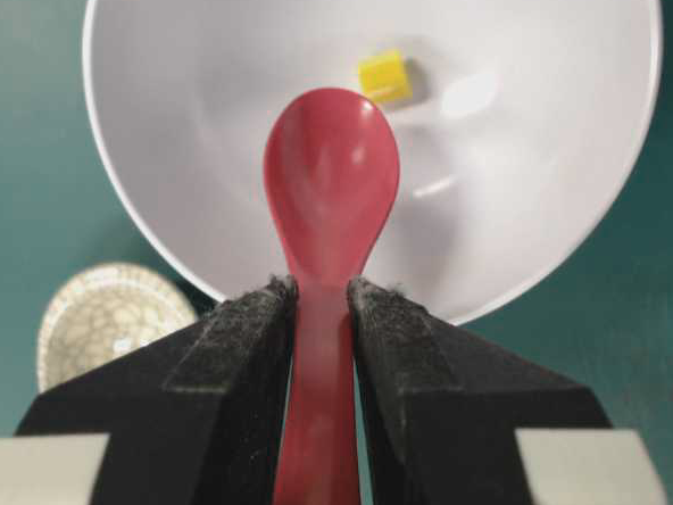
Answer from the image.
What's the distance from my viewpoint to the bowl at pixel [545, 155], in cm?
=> 21.7
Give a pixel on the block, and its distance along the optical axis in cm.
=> [384, 74], 23.4 centimeters
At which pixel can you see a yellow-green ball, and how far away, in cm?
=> not in view
